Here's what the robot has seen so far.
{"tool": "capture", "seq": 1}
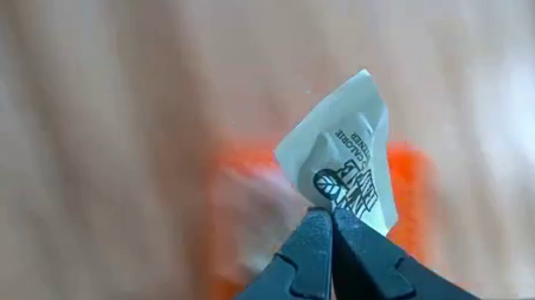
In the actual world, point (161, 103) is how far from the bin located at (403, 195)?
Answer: 16.7 centimeters
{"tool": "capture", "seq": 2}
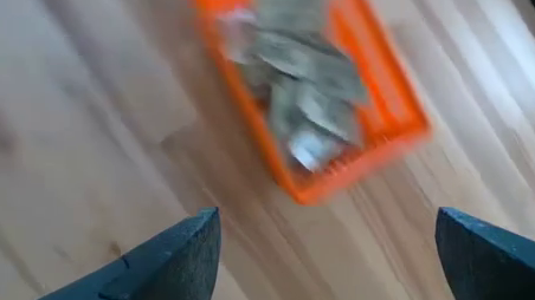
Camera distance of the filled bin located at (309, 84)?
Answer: 26.8 centimeters
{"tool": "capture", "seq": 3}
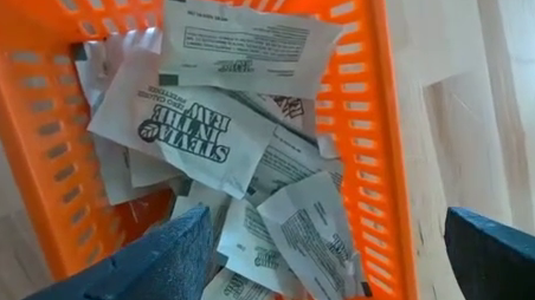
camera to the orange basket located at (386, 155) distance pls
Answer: 13.8 centimeters
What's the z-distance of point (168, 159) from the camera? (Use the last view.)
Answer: 13.8 centimeters
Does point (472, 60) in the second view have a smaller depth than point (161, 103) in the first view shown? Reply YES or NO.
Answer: NO
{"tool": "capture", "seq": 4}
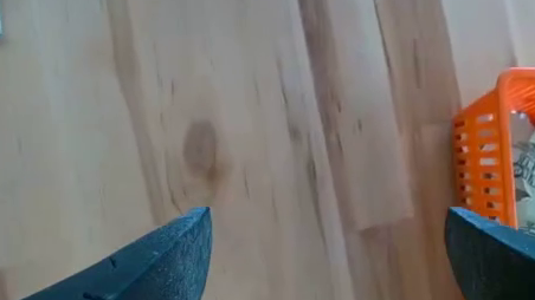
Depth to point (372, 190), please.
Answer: 21.3 centimeters
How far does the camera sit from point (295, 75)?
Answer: 21.1 centimeters
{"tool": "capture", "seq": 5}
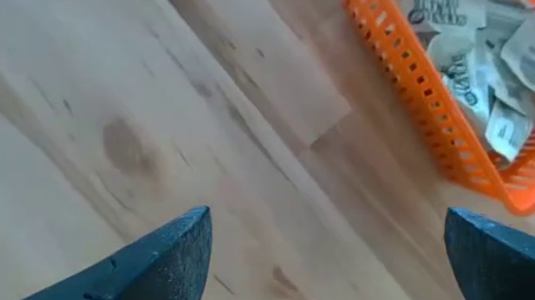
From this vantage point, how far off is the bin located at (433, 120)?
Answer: 19.0 centimeters
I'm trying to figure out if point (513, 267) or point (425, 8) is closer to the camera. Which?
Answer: point (513, 267)
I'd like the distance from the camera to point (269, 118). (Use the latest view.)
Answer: 21.2 centimeters
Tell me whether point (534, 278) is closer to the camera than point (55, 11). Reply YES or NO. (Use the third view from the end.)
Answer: YES
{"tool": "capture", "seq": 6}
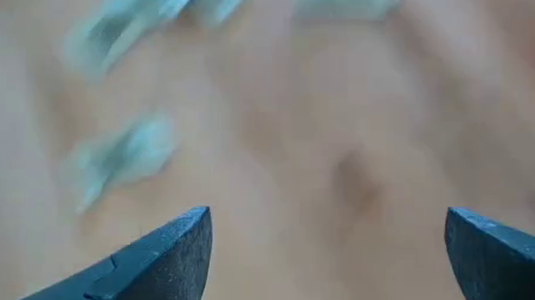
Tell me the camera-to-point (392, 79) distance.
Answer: 21.5 centimeters
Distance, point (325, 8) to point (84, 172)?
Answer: 17.9 centimeters
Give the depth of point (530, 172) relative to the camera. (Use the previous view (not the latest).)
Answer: 18.1 centimeters
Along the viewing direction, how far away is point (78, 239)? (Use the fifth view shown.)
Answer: 19.4 centimeters
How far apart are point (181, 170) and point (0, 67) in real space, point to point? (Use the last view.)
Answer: 15.3 centimeters
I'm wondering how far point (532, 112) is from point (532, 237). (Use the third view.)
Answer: 17.7 centimeters
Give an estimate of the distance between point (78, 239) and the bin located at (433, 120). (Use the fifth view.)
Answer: 18.6 centimeters
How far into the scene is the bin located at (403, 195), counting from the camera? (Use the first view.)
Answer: 25.7 centimeters
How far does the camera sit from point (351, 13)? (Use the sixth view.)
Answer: 22.5 centimeters
